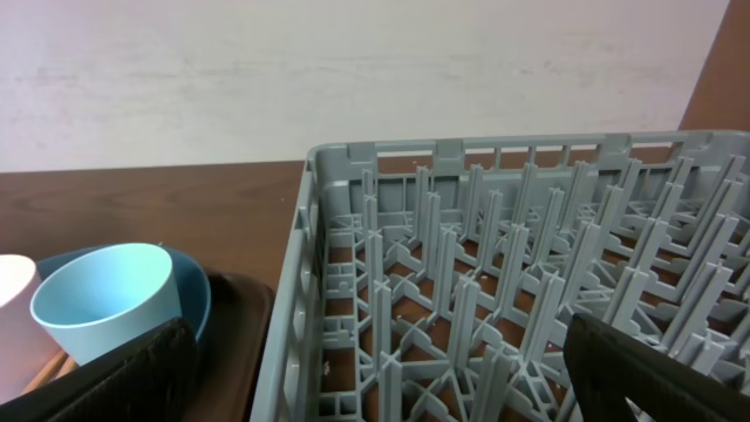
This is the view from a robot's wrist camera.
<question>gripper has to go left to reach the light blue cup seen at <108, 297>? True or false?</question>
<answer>true</answer>
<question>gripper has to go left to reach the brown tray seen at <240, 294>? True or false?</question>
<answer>true</answer>
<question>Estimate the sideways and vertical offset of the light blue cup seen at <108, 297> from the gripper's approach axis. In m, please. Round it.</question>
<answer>0.19 left; 0.10 down</answer>
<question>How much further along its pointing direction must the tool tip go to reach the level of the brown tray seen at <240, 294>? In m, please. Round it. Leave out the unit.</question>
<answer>0.21</answer>
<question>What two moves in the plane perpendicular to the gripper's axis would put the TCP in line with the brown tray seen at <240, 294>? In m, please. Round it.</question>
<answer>0.12 left; 0.14 down</answer>
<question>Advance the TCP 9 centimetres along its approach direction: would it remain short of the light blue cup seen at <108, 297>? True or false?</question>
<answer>true</answer>
